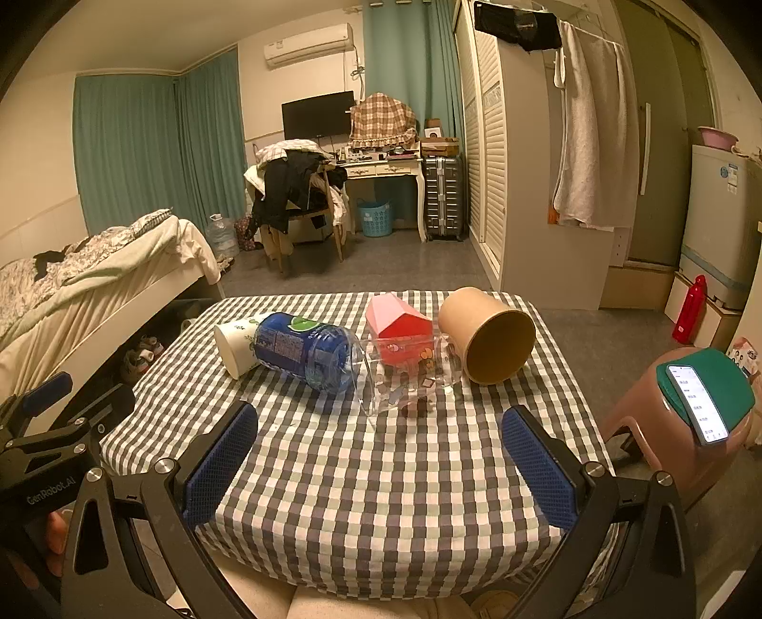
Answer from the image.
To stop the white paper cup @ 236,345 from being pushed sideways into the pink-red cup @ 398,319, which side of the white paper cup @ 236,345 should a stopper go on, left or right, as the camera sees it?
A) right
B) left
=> A)
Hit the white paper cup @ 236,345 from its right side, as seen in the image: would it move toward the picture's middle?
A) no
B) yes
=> A)
